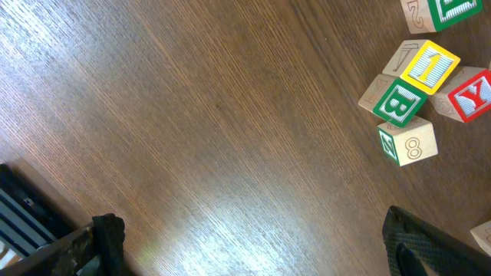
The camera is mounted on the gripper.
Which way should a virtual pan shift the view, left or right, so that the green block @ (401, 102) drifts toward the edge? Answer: Left
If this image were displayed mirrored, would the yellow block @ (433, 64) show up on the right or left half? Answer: Left
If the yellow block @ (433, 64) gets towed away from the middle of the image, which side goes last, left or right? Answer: Left
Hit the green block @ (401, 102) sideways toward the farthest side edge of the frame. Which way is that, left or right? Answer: Left
